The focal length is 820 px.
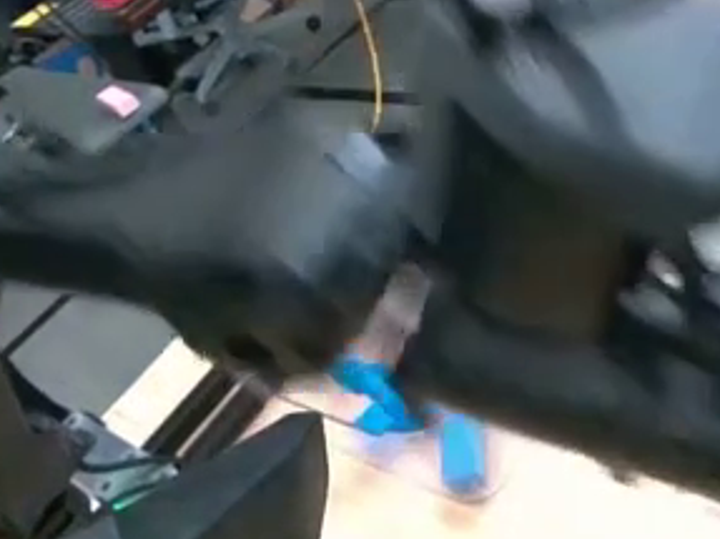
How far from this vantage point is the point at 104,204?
284 mm

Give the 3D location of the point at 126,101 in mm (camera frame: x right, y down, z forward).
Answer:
(-274, -202, 1060)

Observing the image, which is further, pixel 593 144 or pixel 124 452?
pixel 124 452

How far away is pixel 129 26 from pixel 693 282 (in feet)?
7.97

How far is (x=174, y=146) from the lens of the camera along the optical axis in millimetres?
296

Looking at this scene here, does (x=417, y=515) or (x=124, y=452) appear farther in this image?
(x=124, y=452)

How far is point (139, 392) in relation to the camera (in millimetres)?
867

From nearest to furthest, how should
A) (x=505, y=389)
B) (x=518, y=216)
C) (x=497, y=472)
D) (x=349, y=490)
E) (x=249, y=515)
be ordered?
(x=249, y=515)
(x=518, y=216)
(x=505, y=389)
(x=497, y=472)
(x=349, y=490)

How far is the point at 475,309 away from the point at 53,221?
152 millimetres

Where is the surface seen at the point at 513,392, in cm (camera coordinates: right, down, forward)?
(4.1, 3.2, 21.1)

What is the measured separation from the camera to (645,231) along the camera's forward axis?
0.17 metres

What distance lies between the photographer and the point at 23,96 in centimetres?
129.6

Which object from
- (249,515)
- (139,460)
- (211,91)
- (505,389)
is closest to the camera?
(249,515)

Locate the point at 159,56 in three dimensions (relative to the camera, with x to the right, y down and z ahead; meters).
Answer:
(-0.832, -0.909, 3.738)

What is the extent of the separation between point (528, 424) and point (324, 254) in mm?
72

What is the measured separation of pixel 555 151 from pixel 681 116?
0.03 metres

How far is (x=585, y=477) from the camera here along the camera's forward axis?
54.0cm

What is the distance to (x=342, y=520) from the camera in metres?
0.62

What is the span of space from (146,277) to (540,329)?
0.405 feet

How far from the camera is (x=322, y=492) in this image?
106mm

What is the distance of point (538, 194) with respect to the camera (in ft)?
0.57

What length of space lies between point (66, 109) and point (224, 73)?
280.4 cm

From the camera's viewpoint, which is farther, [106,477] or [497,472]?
[106,477]
